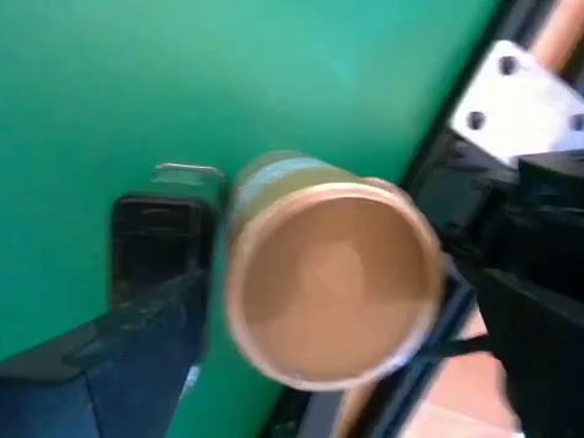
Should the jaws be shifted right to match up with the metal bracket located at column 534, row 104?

Yes

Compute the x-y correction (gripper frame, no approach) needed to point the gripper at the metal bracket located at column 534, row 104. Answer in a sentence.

The alignment correction needed for the metal bracket located at column 534, row 104 in the gripper frame is 109mm right and 40mm up.

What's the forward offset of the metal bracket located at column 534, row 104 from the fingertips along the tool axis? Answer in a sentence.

The metal bracket located at column 534, row 104 lies ahead of the gripper tips, along the gripper axis, by 125mm.

